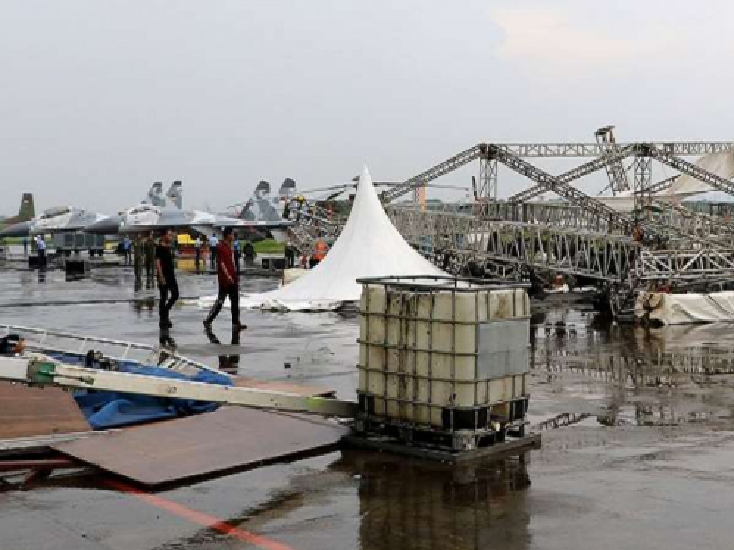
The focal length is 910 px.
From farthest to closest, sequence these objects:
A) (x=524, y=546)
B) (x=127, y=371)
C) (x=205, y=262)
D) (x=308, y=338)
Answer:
(x=205, y=262)
(x=308, y=338)
(x=127, y=371)
(x=524, y=546)

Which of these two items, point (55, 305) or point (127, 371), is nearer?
point (127, 371)

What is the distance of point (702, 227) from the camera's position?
2886 cm

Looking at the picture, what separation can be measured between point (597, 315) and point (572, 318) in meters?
0.86

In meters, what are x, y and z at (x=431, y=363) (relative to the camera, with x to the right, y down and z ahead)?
(0.56, 0.77, 7.87)

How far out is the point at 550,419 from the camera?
9.70m

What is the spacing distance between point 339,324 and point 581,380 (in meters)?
7.78

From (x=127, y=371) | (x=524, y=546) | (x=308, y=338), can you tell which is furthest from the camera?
(x=308, y=338)

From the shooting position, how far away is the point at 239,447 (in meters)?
7.97

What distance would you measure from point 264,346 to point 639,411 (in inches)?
292

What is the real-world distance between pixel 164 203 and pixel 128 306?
5643 cm

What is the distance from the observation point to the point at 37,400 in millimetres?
8677

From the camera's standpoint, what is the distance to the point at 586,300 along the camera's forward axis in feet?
86.1

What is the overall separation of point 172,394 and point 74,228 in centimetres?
5891

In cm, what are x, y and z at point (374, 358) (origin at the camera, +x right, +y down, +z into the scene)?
(7, 76, 835)

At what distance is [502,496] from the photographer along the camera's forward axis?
678 cm

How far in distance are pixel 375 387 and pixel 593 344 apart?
8.88 metres

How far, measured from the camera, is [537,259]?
24965mm

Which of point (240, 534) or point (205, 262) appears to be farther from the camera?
point (205, 262)

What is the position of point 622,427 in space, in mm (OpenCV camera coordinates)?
(2628, 1563, 9302)

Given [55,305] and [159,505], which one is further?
[55,305]

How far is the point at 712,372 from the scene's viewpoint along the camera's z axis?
510 inches

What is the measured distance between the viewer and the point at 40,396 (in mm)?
8794
